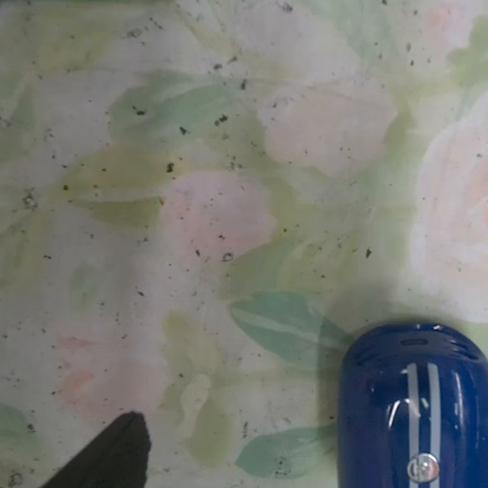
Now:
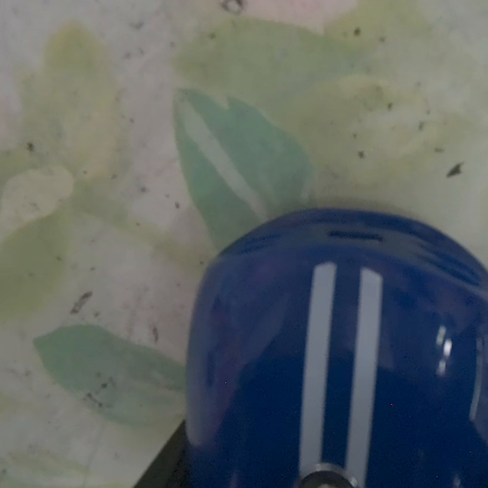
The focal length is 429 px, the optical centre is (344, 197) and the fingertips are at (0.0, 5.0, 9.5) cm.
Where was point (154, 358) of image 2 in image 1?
[295, 432]
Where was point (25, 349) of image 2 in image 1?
[233, 470]
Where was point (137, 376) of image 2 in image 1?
[293, 447]
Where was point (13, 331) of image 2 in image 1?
[223, 465]
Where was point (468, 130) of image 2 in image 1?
[361, 233]
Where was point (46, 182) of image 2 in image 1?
[197, 386]
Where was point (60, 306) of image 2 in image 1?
[237, 438]
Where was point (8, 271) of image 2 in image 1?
[204, 438]
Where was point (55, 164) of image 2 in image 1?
[196, 375]
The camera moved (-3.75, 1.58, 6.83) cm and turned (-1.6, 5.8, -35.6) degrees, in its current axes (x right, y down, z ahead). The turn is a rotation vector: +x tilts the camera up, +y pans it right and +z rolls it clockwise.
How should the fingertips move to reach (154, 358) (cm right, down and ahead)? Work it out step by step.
Match in image 1: (295, 432)
Lens distortion: small, but non-square pixels can throw off triangulation
Depth ≈ 9.6 cm
Right of the camera ≈ -4.2 cm
Down from the camera ≈ 3.4 cm
From the fingertips = (right, down, depth) - fingertips = (-4.2, 3.4, 9.6) - (0.0, 5.0, 9.5) = (-4.2, -1.6, 0.1) cm
Would closing now pinch that exact spot? maybe
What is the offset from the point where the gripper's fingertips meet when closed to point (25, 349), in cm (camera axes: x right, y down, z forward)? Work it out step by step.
Match in image 1: (233, 470)
Lens distortion: small, but non-square pixels can throw off triangulation
Depth ≈ 9.8 cm
Right of the camera ≈ -7.3 cm
Down from the camera ≈ 3.3 cm
From the fingertips = (right, down, depth) - fingertips = (-7.3, 3.3, 9.8) - (0.0, 5.0, 9.5) = (-7.3, -1.7, 0.3) cm
Would closing now pinch that exact spot? no
